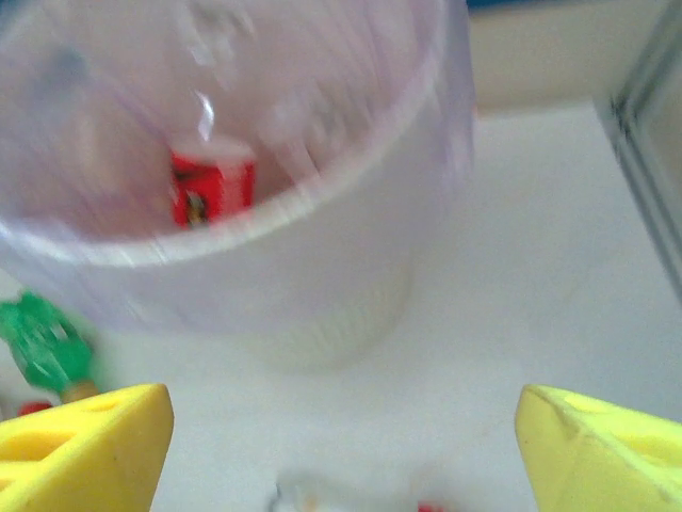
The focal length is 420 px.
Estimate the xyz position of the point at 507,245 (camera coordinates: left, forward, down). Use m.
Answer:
(-0.183, 0.453, -0.011)

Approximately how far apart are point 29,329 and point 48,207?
258 millimetres

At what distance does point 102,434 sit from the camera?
0.228ft

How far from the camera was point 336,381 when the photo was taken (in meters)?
0.42

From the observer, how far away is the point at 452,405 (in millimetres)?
389

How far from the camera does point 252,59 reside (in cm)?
34.9

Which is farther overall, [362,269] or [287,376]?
[287,376]

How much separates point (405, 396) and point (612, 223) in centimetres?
28.9

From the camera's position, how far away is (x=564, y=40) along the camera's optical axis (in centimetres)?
47.1

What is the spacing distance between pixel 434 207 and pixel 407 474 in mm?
278

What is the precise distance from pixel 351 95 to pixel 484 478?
0.35 meters

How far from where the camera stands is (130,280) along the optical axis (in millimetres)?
164

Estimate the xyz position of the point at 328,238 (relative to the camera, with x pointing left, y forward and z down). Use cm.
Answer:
(0.4, 16.8, -0.7)

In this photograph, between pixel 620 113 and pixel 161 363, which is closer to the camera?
pixel 161 363

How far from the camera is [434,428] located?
38.3 centimetres

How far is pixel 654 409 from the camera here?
362mm

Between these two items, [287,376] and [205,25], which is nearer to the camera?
[205,25]

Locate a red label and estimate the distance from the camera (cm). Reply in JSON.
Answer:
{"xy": [213, 187], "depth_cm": 33.3}
